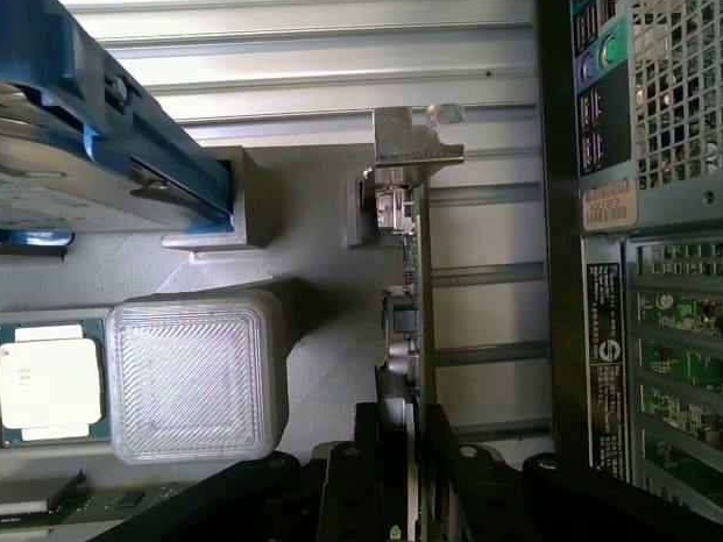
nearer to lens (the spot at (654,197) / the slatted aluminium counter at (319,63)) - The spot at (654,197).
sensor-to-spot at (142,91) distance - 103 millimeters.
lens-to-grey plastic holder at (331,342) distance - 215 millimeters.
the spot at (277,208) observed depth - 215 millimeters.
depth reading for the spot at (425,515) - 129 millimeters.
